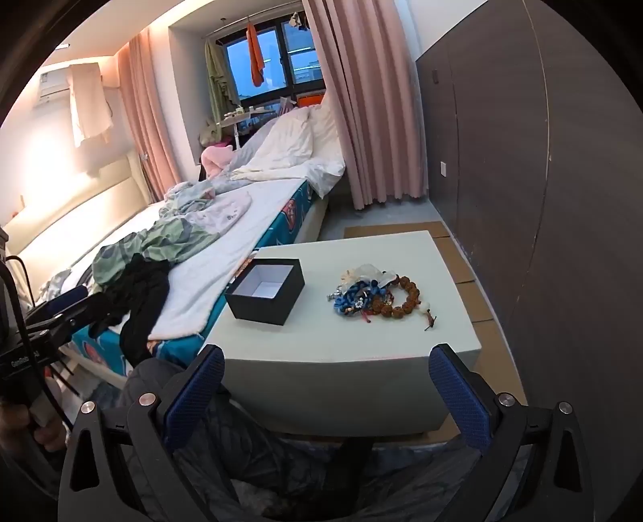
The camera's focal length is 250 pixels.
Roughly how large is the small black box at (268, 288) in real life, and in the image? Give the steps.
Actual span ≈ 12.8 cm
Edges: (232, 283), (299, 293)
Apparent span = √((299 − 232)² + (293 − 283)²) = 68 px
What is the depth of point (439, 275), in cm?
42.8
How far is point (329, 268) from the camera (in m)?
0.522
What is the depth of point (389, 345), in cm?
33.1
